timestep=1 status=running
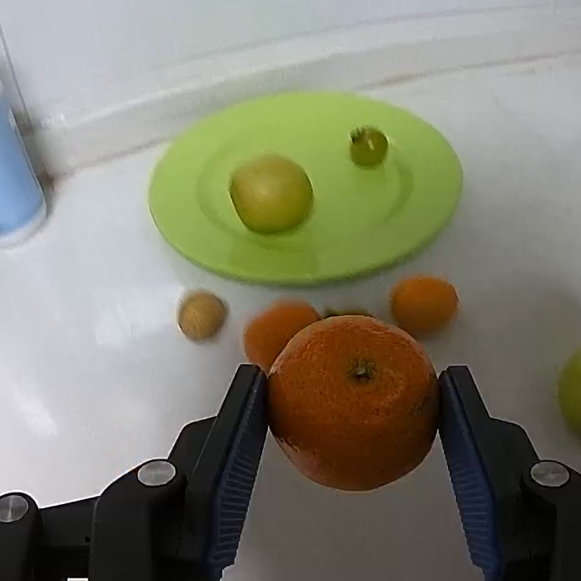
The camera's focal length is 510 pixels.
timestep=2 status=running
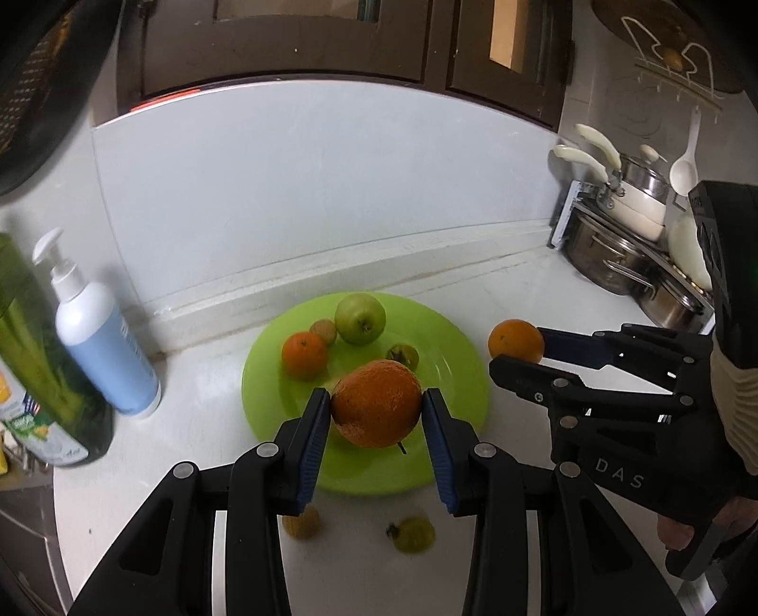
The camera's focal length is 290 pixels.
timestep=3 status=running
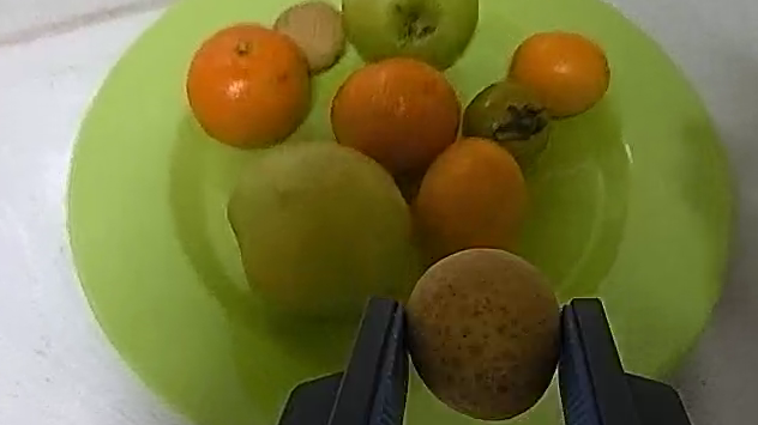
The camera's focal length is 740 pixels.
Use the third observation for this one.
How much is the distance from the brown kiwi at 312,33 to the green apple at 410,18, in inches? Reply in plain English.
About 1.5 in.
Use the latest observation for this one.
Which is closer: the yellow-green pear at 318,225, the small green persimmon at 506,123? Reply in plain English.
I'd say the yellow-green pear.
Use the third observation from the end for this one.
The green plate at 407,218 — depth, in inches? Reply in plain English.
Depth: 13.0 in.
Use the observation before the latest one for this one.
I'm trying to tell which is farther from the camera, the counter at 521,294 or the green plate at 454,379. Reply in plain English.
That would be the counter.
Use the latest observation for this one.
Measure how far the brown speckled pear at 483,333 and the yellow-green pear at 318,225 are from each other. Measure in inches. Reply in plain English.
I get 3.4 in.
